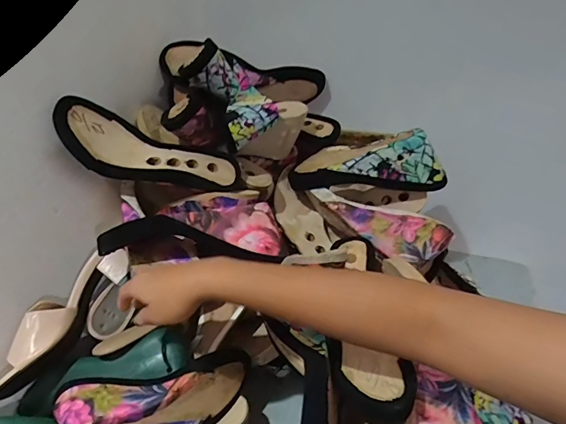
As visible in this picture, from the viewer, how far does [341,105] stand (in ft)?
2.521

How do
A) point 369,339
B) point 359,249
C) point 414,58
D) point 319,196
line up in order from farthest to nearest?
point 319,196 → point 359,249 → point 414,58 → point 369,339

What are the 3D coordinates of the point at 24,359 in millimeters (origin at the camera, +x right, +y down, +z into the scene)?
(-315, 181, 491)

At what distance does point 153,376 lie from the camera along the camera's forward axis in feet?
1.699

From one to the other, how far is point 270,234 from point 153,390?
0.234 meters

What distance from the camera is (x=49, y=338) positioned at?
0.513 m

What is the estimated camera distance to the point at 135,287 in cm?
39.9

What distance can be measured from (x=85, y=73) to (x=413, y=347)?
802 mm

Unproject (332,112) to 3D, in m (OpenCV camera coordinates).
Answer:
(0.101, -0.200, 0.813)

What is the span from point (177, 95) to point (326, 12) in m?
0.285

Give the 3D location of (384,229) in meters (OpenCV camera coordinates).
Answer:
(0.143, 0.024, 0.567)

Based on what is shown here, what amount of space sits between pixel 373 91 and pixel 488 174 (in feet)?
0.720

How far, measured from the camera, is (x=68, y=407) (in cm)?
44.7

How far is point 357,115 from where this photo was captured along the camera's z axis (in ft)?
2.445

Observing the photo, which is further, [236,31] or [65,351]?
[236,31]

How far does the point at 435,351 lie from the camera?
31.8 cm

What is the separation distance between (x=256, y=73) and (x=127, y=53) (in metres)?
0.269

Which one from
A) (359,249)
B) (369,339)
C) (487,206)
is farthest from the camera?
(487,206)

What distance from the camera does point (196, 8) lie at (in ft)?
2.650

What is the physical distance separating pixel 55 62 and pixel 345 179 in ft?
2.085

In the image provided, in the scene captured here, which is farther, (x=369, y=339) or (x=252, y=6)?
(x=252, y=6)

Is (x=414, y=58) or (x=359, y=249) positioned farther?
(x=359, y=249)

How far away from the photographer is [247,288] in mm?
368
